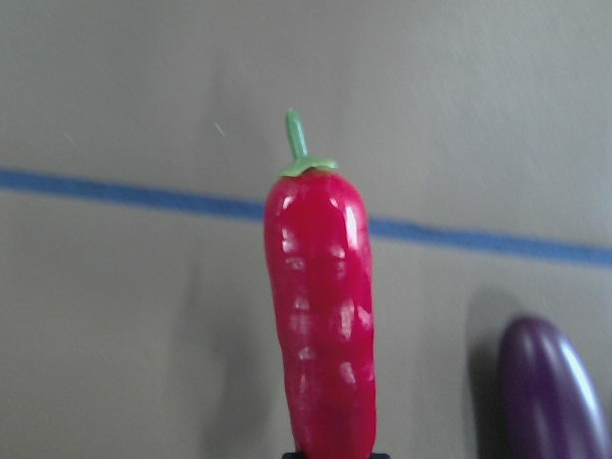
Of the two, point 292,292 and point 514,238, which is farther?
point 514,238

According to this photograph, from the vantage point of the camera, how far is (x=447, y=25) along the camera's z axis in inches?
10.18

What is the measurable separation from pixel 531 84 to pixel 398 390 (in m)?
0.182

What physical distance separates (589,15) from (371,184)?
16.2 centimetres

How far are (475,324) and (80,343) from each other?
7.89 inches

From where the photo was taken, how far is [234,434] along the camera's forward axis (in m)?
0.233

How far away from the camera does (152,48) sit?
0.250 meters

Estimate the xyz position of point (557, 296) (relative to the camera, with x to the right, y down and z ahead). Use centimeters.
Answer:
(13.4, 3.6, 25.0)

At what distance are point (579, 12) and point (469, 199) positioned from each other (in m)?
0.128

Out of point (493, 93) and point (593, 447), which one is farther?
point (493, 93)

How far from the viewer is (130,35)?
0.250 meters

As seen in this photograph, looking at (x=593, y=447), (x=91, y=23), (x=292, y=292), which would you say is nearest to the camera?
(x=292, y=292)

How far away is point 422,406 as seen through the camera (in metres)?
0.241

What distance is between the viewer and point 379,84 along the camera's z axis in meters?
0.254

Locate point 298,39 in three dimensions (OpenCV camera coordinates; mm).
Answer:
(-4, -102, 253)

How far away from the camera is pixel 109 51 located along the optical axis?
0.249 m

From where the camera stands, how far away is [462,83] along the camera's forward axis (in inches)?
10.10

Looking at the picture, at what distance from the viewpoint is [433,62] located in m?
0.257

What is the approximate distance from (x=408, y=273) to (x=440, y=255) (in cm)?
2.0

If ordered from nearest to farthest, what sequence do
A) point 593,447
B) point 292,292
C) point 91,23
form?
1. point 292,292
2. point 593,447
3. point 91,23

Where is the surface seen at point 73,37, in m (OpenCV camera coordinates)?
(-0.124, -0.102, 0.248)

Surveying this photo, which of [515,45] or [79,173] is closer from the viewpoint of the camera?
[79,173]
